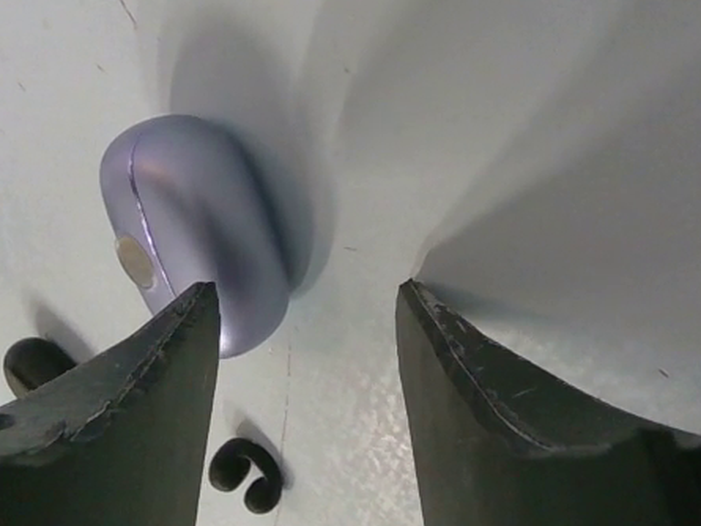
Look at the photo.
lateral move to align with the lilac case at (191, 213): left by 2.6cm
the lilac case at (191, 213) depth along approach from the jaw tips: 1.5cm
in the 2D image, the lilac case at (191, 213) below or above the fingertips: above
